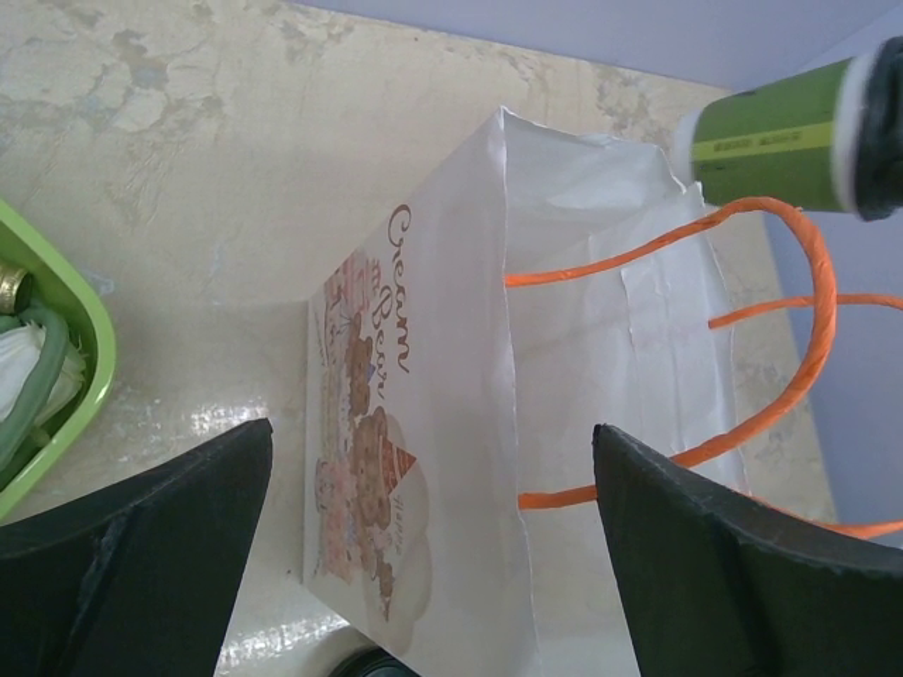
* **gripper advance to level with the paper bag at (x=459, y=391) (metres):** 0.043
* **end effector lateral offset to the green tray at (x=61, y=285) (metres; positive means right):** -0.206
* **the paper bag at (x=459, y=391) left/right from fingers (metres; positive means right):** 0.008
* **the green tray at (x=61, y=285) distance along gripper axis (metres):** 0.139
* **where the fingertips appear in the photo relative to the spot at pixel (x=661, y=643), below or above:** above
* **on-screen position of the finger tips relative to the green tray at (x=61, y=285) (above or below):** below
